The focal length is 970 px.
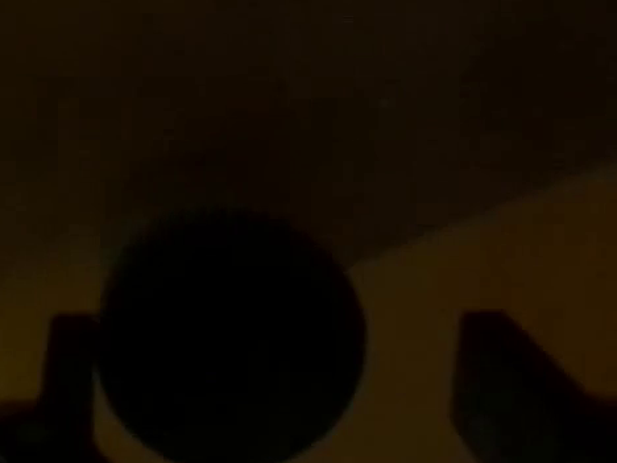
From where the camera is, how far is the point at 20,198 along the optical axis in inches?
9.27

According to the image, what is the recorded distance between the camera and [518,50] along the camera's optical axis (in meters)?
0.25

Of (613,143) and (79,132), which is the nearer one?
(79,132)

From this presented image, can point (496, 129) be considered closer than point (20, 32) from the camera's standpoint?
No

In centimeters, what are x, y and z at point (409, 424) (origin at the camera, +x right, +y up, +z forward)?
(2.5, -5.0, 26.0)

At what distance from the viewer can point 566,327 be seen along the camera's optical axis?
26.1cm

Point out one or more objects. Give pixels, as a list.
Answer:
- bottle (232, 340)

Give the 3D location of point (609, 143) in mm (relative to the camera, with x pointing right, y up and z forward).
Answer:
(71, 21, 255)

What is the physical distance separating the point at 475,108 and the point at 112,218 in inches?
3.63

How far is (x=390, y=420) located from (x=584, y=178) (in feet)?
0.25

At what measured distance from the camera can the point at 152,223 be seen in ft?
0.79

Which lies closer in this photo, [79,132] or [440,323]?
[79,132]

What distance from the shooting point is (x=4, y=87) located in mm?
230

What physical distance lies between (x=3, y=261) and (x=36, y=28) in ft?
0.20

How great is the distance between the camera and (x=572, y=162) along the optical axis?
0.25 meters

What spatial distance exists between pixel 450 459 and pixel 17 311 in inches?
4.66

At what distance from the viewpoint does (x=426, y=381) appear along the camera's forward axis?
0.26 meters

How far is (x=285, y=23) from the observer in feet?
0.78
